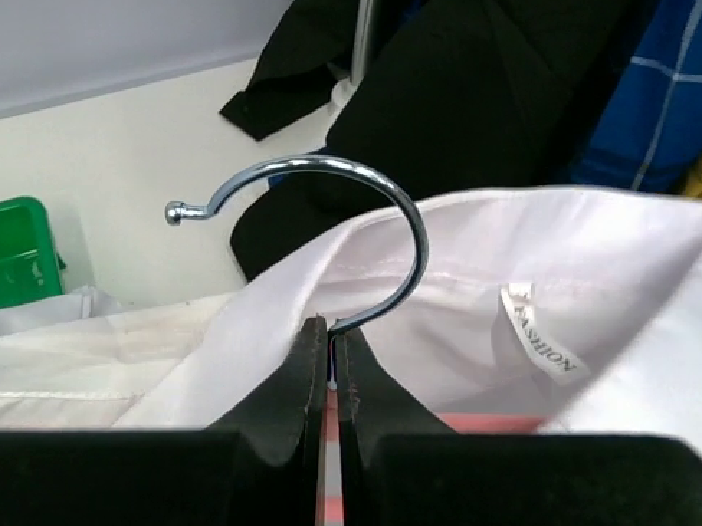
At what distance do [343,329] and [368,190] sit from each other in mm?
309

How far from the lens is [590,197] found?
0.188 metres

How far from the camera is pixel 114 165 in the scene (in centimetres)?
58.2

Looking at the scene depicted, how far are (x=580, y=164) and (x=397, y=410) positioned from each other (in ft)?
0.827

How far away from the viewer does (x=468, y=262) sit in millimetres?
185

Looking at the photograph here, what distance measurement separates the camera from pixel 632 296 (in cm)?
19.3

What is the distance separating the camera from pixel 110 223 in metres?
0.545

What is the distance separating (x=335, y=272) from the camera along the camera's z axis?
0.165m

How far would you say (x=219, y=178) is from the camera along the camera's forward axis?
582mm

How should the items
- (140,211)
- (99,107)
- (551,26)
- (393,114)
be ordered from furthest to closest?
(99,107), (140,211), (393,114), (551,26)

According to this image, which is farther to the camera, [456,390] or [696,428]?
[456,390]

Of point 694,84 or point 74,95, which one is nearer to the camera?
point 694,84

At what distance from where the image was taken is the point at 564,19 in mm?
271

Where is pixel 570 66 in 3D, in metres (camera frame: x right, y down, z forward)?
(0.110, -0.098, 0.281)

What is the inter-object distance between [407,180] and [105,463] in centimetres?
37.9

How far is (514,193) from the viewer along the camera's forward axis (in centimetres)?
18.0

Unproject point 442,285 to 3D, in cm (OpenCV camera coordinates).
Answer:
(3.0, 0.7, 18.7)

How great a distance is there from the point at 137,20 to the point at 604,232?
0.585 meters

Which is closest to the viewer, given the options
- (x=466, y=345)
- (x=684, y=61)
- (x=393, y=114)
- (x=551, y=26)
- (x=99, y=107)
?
(x=466, y=345)

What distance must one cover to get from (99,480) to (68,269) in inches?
21.38

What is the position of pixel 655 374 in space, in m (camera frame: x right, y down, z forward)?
(0.083, 0.030, 0.153)

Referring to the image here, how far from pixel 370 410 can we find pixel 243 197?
0.505 meters

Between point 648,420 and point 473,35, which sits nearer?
point 648,420
